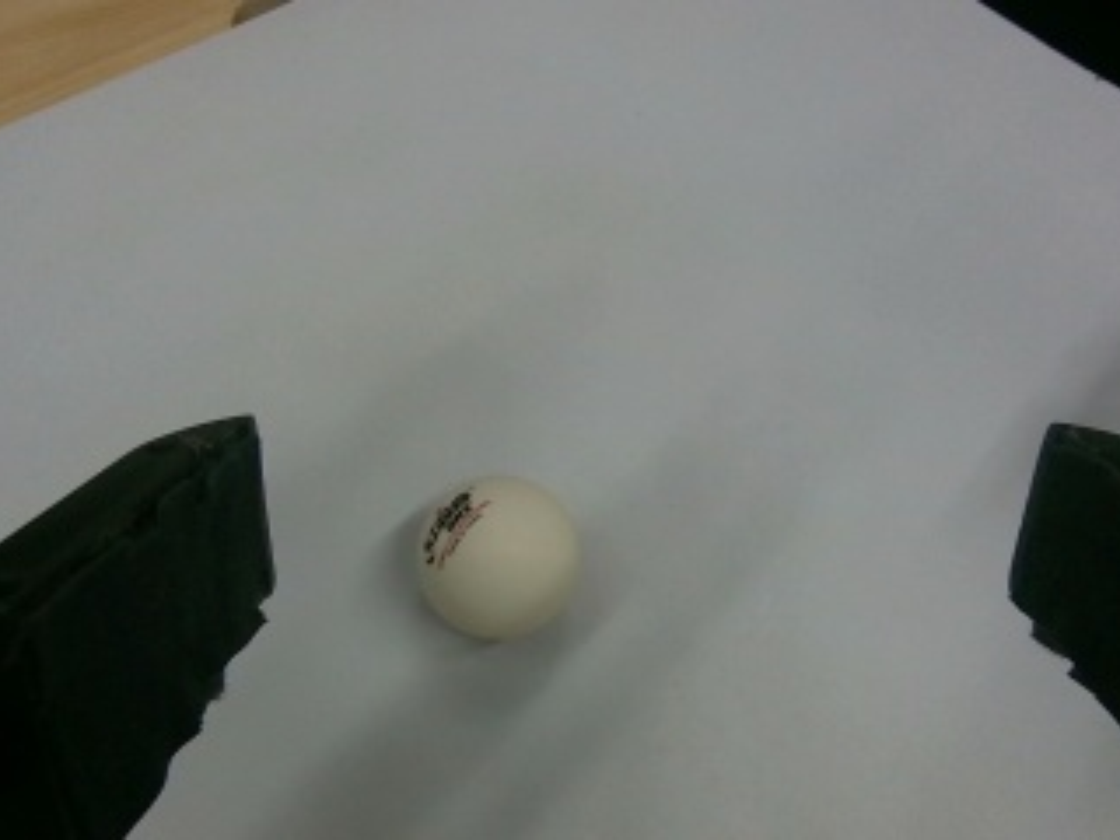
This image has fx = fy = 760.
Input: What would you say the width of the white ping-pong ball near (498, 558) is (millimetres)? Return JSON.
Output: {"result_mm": 39}
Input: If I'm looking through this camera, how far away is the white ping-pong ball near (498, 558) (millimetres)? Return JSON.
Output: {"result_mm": 173}
